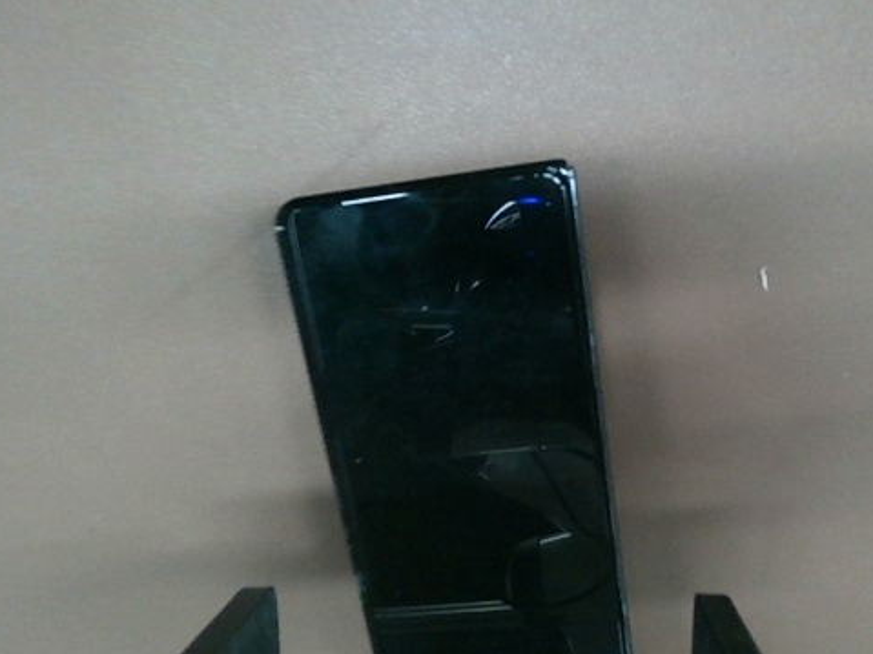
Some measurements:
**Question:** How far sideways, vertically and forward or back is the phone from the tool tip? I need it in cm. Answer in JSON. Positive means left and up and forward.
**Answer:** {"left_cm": 1.1, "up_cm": 3.7, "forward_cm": 1.1}

